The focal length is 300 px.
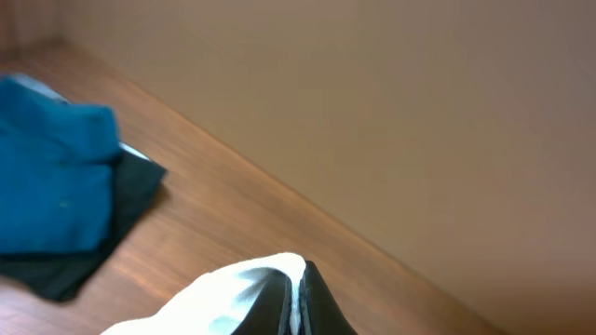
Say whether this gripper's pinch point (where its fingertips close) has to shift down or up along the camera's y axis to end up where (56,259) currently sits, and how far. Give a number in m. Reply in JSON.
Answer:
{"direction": "down", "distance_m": 0.098}

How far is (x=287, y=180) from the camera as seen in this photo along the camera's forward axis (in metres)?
0.777

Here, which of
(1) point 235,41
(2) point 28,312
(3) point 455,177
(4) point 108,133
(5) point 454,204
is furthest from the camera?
(5) point 454,204

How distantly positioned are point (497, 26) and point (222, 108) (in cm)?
53.6

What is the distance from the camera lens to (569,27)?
411mm

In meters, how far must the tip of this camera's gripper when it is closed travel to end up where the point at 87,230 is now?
0.470

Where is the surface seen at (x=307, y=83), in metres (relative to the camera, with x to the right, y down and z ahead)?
(0.018, -0.165, 0.588)

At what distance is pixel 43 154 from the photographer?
44.8 centimetres

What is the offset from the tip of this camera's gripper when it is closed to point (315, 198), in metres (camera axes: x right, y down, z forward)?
(0.044, 0.046, 0.697)

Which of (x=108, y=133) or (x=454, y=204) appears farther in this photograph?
(x=454, y=204)

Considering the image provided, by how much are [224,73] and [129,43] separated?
9.03 inches

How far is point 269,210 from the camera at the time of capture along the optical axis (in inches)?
28.45

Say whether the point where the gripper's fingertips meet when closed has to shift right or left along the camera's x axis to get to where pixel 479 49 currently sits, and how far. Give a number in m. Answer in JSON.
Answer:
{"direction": "right", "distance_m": 0.277}

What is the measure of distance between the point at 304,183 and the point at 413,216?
10.86 inches

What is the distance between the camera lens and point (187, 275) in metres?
0.541

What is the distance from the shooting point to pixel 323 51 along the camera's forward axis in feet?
1.764

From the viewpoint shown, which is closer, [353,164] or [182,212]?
[182,212]

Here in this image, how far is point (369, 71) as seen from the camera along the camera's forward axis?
0.534m

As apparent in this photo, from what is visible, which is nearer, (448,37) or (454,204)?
(448,37)

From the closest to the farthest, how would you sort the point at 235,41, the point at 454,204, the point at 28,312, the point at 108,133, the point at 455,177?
the point at 28,312 → the point at 108,133 → the point at 235,41 → the point at 455,177 → the point at 454,204

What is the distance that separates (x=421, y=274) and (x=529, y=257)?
0.263 metres

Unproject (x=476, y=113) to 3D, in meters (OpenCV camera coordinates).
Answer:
(0.309, -0.095, 0.522)

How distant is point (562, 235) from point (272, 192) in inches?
25.25

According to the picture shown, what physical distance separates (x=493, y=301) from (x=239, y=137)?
2.716 feet

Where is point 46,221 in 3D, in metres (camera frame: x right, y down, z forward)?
(-0.347, 0.073, 0.411)

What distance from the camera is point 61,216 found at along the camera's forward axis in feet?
1.389

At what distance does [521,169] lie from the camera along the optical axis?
1.844ft
